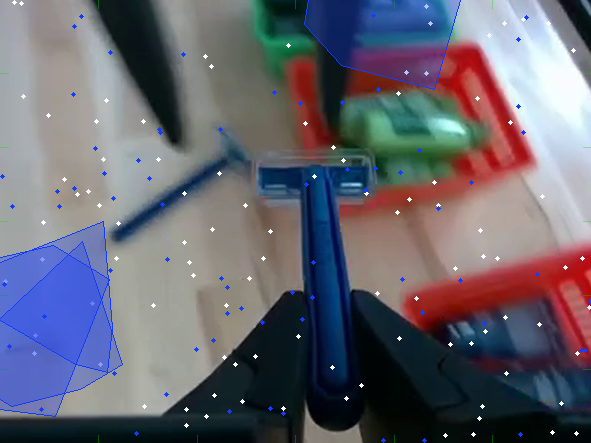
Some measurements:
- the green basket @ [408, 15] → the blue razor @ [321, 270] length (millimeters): 320
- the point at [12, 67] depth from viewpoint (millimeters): 385
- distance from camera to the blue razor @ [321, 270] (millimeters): 107
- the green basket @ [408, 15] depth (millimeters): 370
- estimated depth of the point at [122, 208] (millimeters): 346
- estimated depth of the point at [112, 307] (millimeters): 317
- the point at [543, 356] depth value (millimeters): 326
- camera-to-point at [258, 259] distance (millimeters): 343
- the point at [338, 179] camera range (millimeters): 165
